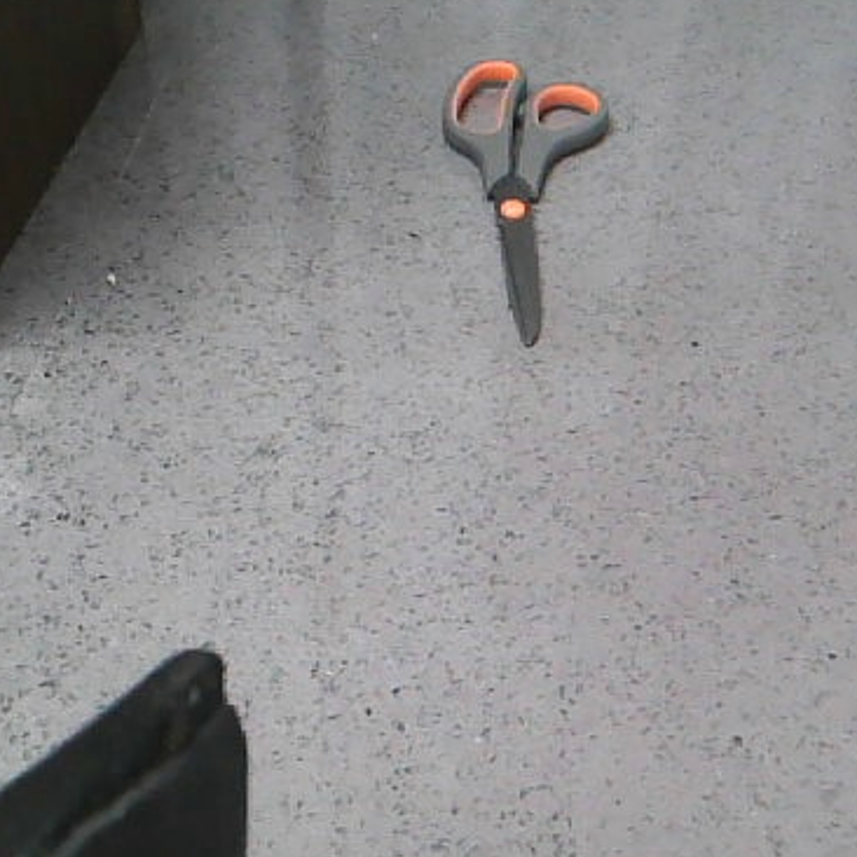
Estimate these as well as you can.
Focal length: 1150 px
left or right of the gripper, the scissors? Tell me briefly.

Left, judging by the image.

What forward advance puts the fingertips level with the scissors? (in cm) Roughly is fine. Answer in a sentence.

It's 45 centimeters.

